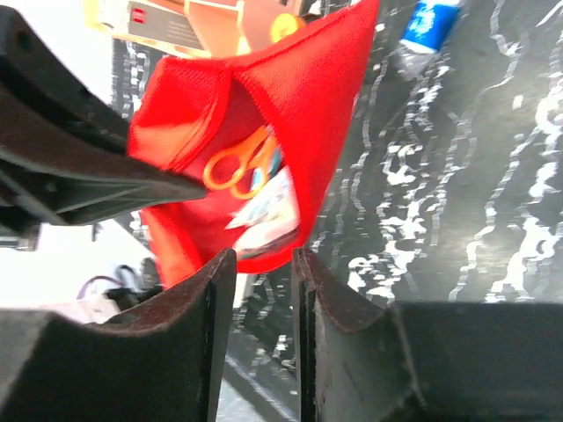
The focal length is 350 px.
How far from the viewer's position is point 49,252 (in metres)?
0.758

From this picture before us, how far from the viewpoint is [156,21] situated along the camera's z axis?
372 mm

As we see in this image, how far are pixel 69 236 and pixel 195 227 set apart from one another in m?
0.692

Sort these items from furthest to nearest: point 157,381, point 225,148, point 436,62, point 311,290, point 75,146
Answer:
point 436,62 > point 225,148 > point 75,146 > point 311,290 > point 157,381

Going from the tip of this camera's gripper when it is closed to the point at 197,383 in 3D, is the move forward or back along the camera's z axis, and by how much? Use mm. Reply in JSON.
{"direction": "back", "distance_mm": 61}

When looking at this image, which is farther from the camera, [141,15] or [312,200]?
[141,15]

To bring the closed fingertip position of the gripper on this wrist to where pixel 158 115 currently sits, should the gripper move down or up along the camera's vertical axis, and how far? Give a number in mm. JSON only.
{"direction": "up", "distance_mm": 60}

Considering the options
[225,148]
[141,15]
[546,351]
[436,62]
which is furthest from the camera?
[141,15]

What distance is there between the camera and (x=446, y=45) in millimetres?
303

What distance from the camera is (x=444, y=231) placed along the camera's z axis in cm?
33.3

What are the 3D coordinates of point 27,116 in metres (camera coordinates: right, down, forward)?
(-0.093, -0.036, 0.125)

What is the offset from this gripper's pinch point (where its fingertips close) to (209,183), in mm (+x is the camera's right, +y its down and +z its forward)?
(-33, -34, 49)

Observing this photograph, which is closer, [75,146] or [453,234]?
[75,146]

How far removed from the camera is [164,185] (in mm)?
186

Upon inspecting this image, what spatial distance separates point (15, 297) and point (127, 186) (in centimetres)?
77.4

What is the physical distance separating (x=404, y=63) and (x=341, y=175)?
128 mm

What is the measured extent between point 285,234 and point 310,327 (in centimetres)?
9.6

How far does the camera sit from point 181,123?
0.155 m

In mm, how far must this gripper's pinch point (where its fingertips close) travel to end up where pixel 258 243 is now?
63

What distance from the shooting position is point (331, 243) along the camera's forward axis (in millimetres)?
415

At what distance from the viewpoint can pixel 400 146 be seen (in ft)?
1.129

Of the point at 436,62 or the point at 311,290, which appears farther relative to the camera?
the point at 436,62

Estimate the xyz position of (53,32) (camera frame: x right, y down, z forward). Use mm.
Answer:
(-383, -304, 573)

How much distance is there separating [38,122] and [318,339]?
0.420ft

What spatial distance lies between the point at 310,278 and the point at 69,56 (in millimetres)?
697

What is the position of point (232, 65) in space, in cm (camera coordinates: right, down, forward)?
(-2.0, -5.9, 13.6)

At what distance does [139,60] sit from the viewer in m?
0.582
